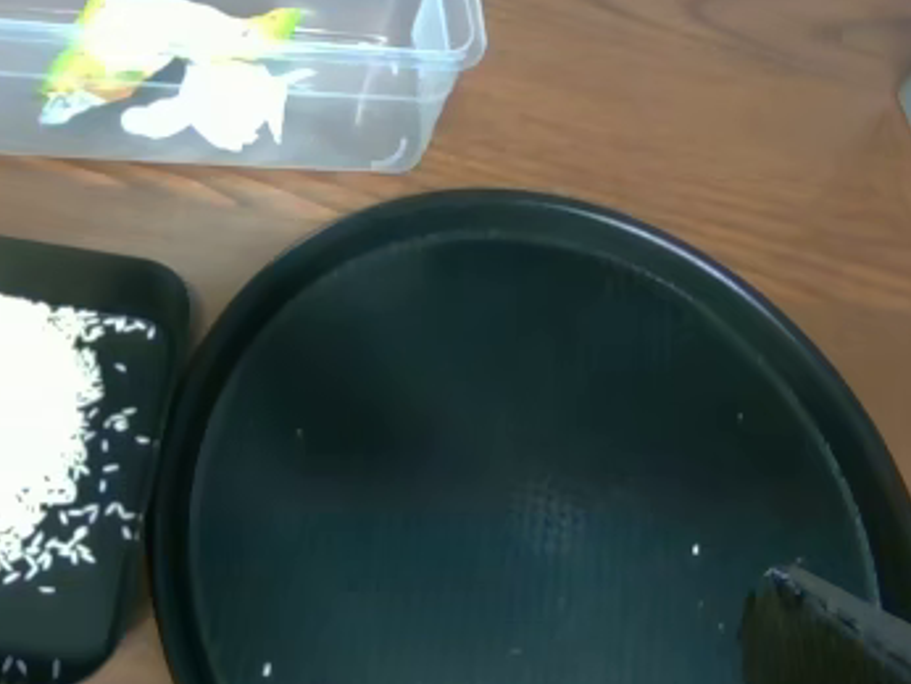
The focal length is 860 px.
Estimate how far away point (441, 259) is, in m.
0.47
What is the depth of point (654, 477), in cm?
42.1
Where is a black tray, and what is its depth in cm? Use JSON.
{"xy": [514, 432], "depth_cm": 42.2}
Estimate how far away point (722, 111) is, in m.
0.56
